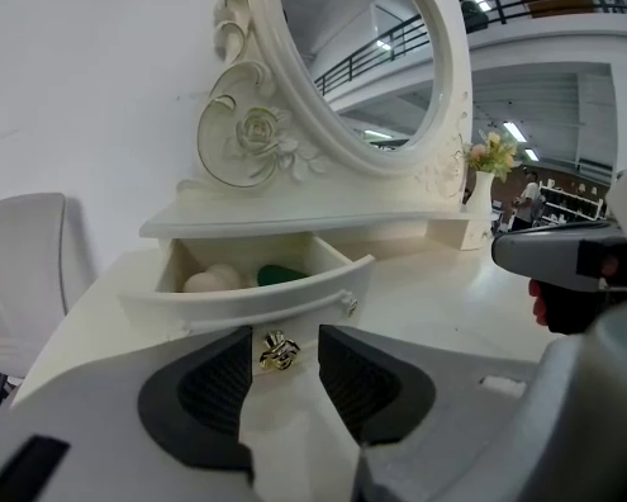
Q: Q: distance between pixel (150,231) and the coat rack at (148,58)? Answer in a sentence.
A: I don't see the coat rack anywhere in the frame.
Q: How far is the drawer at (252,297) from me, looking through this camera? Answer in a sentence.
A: I'd estimate 10 cm.
